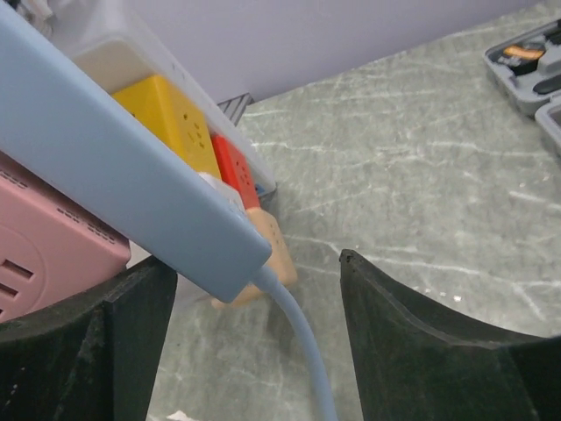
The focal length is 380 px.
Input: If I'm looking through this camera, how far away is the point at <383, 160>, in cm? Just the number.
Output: 40
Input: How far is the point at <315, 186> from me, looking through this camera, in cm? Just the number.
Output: 42
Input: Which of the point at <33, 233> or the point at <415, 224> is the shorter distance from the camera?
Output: point at <33, 233>
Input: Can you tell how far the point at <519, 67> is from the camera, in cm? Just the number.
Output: 37
